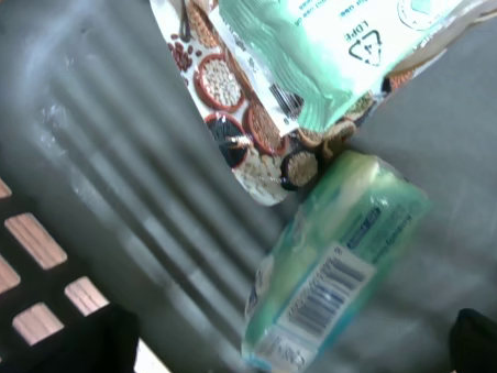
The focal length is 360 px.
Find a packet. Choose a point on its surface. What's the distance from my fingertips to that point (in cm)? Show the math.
Where the fingertips would meet: pixel (286, 324), depth ≈ 9.5 cm
Packet: pixel (344, 238), depth ≈ 10.5 cm
Ahead = object depth − fingertip depth = 10.5 − 9.5 = 1.0 cm
Right of the fingertips ≈ 1.7 cm
Down from the fingertips ≈ -2.2 cm
Distance = √(ahead² + right² + down²) = √(1.0² + 1.7² + (-2.2)²) = 3.0 cm
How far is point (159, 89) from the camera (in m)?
0.159
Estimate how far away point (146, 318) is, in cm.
16.3
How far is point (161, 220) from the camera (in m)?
0.166
